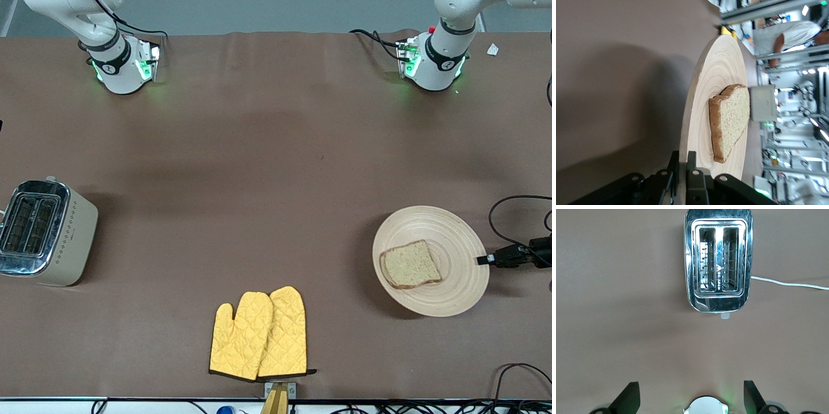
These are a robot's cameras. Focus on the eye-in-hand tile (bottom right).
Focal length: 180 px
gripper to the toaster at (717, 259): go left or go right?
right
Given the gripper's current pointing direction, how far ahead of the fingertips is the toaster at (717, 259)? Measure in millimeters.
255
In the hand cam, gripper up or down to aim squarely at the toaster at (717, 259)?
up
